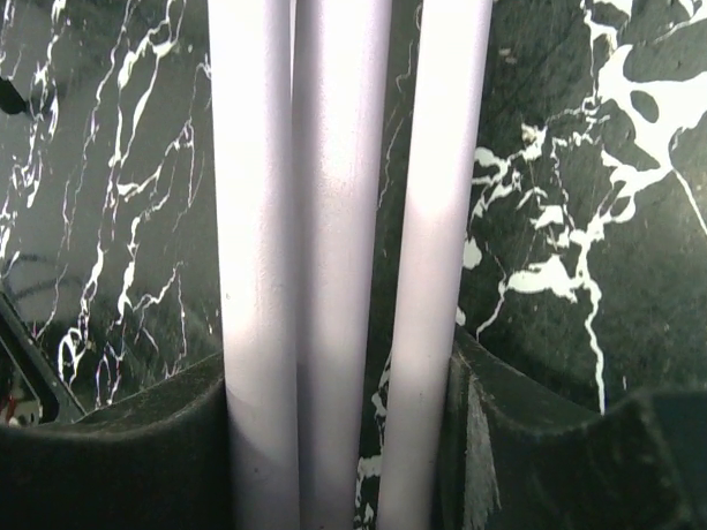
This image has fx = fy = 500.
How much distance separates the camera from the surface at <21, 220>, in centimetres? Somewhere near 35.7 cm.
How much distance separates the camera from the surface at <232, 454>, in centimetres? Somewhere near 9.3 cm.
How much distance separates the camera from the surface at <599, 7>, in centimetres? Somewhere near 12.7 cm.
How much distance separates the camera from the surface at <547, 30>, in centimetres? Somewhere near 13.5 cm.
